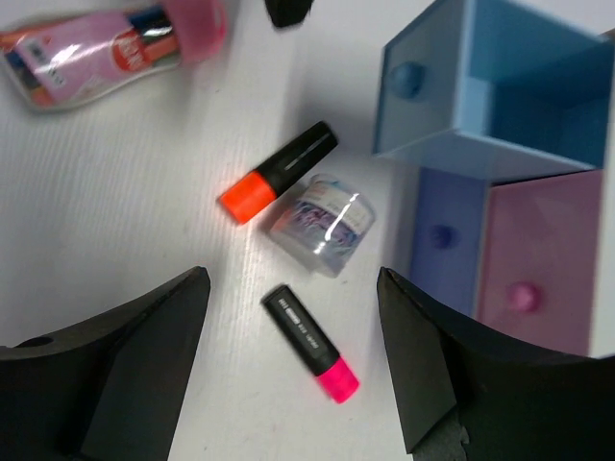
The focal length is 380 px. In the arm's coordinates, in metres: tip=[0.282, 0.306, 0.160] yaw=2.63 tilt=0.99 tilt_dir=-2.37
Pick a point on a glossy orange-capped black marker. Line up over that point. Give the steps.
Glossy orange-capped black marker: at (277, 173)
Going straight down, the gripper lands at: (224, 265)
Offset right in the image ≈ 0.033 m
Offset up in the image ≈ 0.069 m
Image right, in the arm's axes = (cos(yaw), sin(yaw)) = (cos(2.63), sin(2.63)) = (-0.872, 0.490)
Image up, in the arm's axes = (-sin(yaw), cos(yaw)) = (-0.490, -0.872)
Move = offset right × image right + offset up × image up = 0.033 × (-0.872, 0.490) + 0.069 × (-0.490, -0.872) = (-0.063, -0.044) m
New position = tip + move = (0.282, 0.306) + (-0.063, -0.044) = (0.219, 0.262) m
Distance to move = √((-0.063)² + (-0.044)²) = 0.077 m
Already lined up (within 0.02 m)? 0.077 ≥ 0.02, so no
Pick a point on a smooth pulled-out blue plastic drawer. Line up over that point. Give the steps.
Smooth pulled-out blue plastic drawer: at (477, 85)
Going straight down, the gripper lands at: (224, 265)
Offset right in the image ≈ 0.156 m
Offset up in the image ≈ 0.127 m
Image right, in the arm's axes = (cos(yaw), sin(yaw)) = (cos(2.63), sin(2.63)) = (-0.872, 0.490)
Image up, in the arm's axes = (-sin(yaw), cos(yaw)) = (-0.490, -0.872)
Move = offset right × image right + offset up × image up = 0.156 × (-0.872, 0.490) + 0.127 × (-0.490, -0.872) = (-0.198, -0.034) m
New position = tip + move = (0.282, 0.306) + (-0.198, -0.034) = (0.084, 0.272) m
Distance to move = √((-0.198)² + (-0.034)²) = 0.201 m
Already lined up (within 0.02 m)? 0.201 ≥ 0.02, so no
